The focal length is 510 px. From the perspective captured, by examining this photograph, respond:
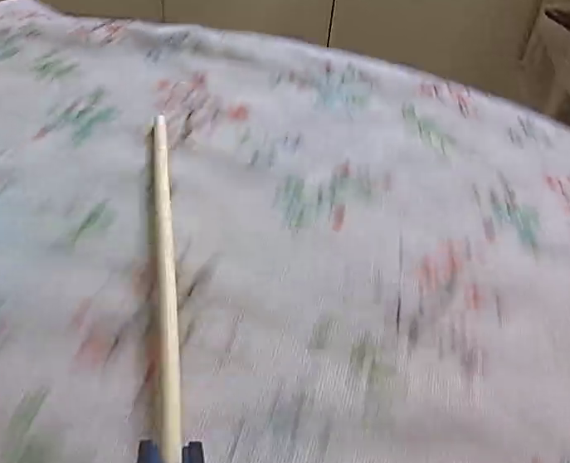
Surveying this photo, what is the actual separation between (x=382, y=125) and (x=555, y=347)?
12.8 centimetres

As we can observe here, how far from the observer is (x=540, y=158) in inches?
9.79

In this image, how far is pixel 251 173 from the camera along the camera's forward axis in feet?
0.680

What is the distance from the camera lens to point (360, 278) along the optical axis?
17.7 centimetres

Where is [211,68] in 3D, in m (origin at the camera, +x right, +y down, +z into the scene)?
(-0.035, -0.087, 0.260)

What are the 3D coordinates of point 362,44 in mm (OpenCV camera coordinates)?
(168, -377, 974)

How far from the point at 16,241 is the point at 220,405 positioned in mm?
98

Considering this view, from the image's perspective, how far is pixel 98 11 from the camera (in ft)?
3.598

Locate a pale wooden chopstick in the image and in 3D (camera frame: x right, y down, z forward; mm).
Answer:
(163,275), at (-39, 14, 161)

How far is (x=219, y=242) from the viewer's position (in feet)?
0.590

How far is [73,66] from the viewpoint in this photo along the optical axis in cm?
25.3

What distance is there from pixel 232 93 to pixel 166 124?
0.040 metres

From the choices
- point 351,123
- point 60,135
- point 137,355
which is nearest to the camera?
point 137,355

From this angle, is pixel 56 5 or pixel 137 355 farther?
pixel 56 5

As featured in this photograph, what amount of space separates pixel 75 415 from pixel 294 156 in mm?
138

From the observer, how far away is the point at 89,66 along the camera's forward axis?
25.3cm

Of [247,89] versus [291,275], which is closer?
[291,275]

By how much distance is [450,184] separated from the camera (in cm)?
22.0
